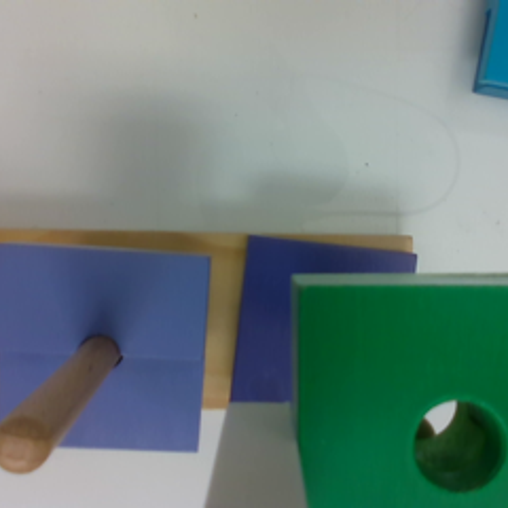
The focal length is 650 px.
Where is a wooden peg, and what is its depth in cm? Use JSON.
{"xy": [51, 407], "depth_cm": 15.9}
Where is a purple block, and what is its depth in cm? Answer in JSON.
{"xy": [269, 318], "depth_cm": 29.9}
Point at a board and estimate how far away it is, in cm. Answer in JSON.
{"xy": [223, 318], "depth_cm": 30.9}
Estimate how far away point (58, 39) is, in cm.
31.6
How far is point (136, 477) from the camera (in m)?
0.326
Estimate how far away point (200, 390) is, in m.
0.246
